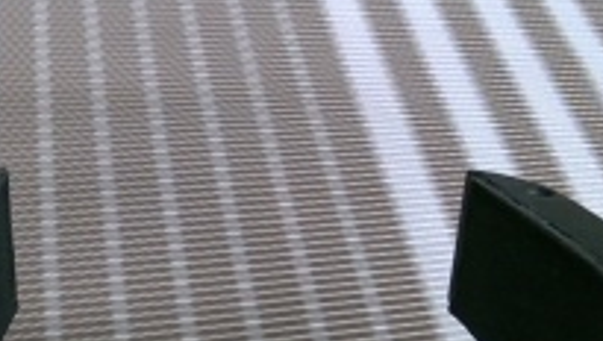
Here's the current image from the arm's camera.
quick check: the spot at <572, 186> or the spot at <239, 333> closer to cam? The closer one is the spot at <239, 333>.
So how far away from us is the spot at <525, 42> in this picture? 19.1 cm from the camera.
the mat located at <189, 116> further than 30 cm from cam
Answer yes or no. No
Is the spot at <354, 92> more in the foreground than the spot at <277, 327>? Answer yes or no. No
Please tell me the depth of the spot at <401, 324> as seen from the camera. Maybe 13.3 cm.
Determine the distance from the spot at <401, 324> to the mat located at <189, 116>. Around 6.5 cm.
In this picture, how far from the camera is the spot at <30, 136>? It's about 13.4 cm away.
